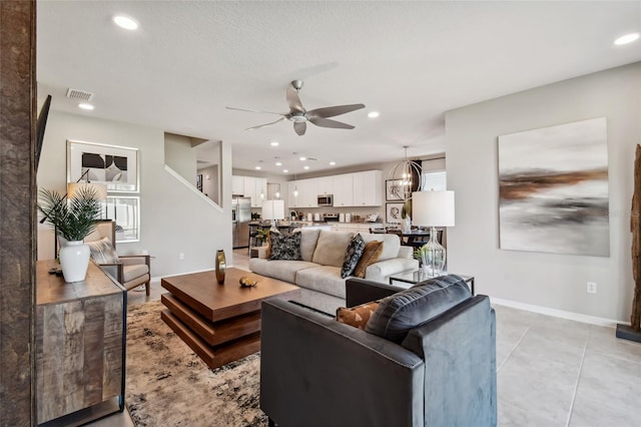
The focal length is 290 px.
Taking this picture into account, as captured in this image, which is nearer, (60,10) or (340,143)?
(60,10)

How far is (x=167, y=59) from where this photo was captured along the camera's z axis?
2.70 metres

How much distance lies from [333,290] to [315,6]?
2.50 m

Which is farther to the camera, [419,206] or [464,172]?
[464,172]

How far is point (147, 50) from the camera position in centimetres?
255

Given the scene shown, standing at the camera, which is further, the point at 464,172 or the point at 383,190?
the point at 383,190

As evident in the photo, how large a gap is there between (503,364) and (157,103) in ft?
15.3

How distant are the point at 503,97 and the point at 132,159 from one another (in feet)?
18.0

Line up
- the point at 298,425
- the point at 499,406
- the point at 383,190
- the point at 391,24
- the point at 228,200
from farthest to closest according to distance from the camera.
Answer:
the point at 383,190
the point at 228,200
the point at 391,24
the point at 499,406
the point at 298,425

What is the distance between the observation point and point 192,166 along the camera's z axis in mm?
6188

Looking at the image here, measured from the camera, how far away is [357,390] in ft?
3.47

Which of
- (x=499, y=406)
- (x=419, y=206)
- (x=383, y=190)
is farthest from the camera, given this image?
(x=383, y=190)

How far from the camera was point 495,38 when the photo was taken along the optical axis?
7.83 ft

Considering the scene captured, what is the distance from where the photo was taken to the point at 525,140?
3.41 m

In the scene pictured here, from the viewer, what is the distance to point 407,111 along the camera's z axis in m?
4.13

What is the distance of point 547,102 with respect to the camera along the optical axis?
3295mm

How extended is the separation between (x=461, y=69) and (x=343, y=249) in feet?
7.79

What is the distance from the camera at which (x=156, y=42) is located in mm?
2430

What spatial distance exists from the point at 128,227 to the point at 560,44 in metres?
5.89

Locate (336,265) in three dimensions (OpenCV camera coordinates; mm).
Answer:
(199, 663, 3707)

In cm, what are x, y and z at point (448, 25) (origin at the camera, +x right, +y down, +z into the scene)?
(98, -144, 221)

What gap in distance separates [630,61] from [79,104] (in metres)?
6.28

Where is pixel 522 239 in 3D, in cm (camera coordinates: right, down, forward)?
(240, 30, 343)
